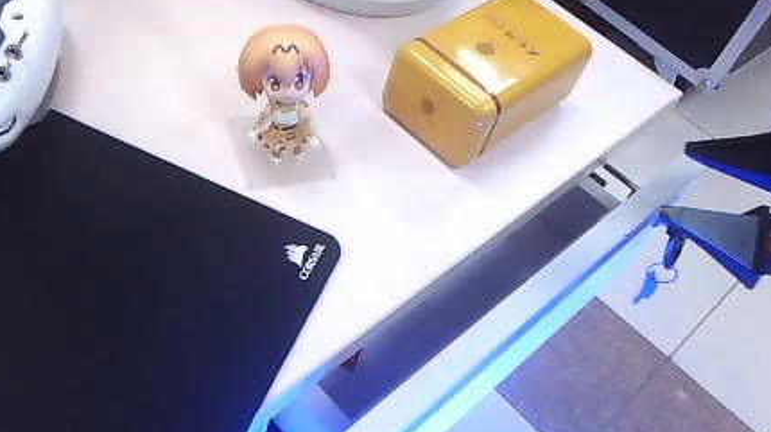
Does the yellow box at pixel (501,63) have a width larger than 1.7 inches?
Yes
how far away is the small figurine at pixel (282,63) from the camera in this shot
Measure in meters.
Depth: 0.476 meters.
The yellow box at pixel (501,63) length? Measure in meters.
I'd say 0.144 meters.
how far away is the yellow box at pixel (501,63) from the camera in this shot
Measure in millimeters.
It's about 562 millimeters away.
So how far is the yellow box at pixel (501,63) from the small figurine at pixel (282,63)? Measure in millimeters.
That's roughly 169 millimeters.
